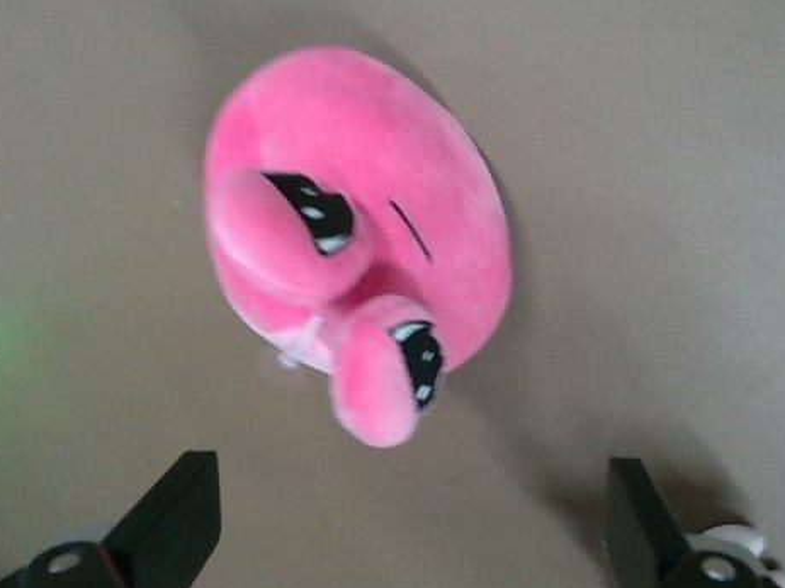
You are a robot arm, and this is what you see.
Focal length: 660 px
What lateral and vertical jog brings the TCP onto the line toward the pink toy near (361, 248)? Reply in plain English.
The move is 1.1 inches to the left and 2.1 inches up.
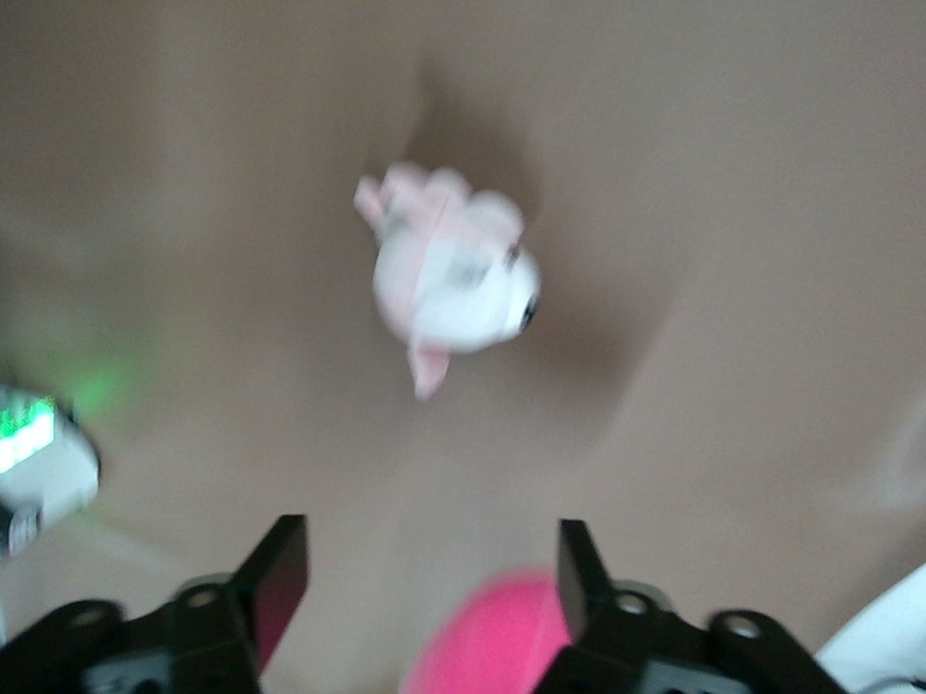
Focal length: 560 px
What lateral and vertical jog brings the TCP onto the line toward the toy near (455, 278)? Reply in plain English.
The move is 0.1 inches to the right and 3.7 inches up.
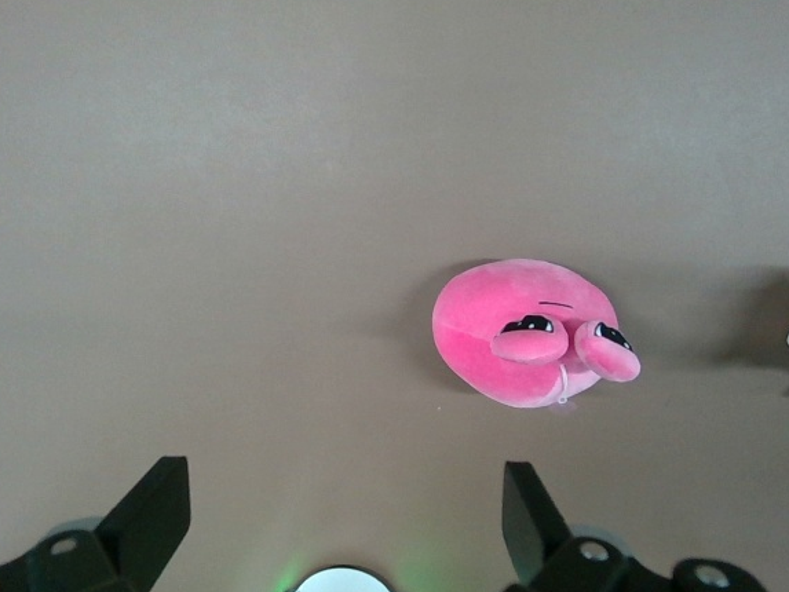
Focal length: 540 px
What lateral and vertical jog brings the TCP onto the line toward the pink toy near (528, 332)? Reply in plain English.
The move is 5.3 inches to the right and 0.2 inches up.
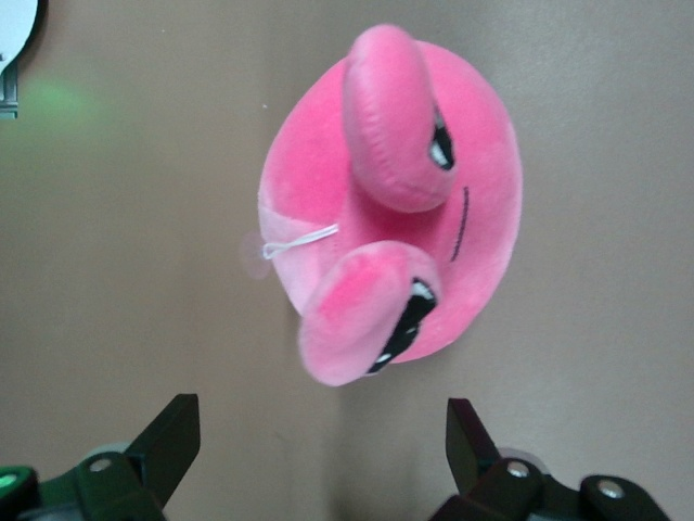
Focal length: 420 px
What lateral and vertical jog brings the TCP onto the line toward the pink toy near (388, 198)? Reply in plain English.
The move is 0.9 inches to the right and 3.4 inches up.
